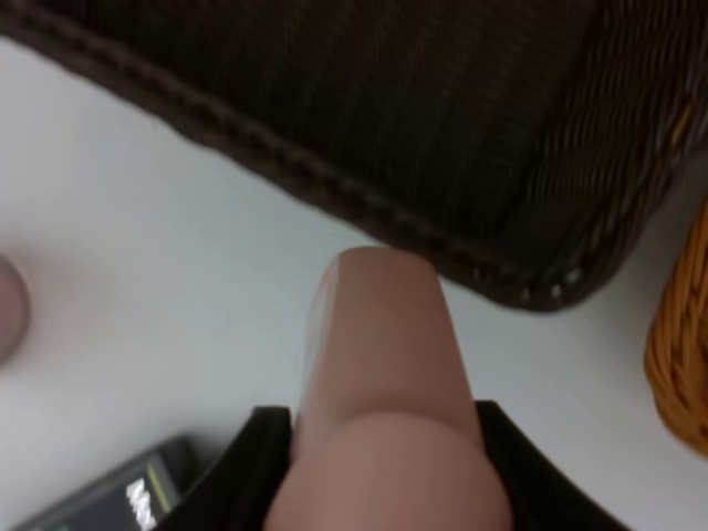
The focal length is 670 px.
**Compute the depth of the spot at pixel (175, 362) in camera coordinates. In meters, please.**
0.330 meters.

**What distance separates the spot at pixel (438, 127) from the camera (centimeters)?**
32.3 centimeters.

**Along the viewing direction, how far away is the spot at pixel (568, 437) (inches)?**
12.6 inches.

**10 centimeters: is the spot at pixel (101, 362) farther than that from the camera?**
Yes.

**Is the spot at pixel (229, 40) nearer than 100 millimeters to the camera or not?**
No.

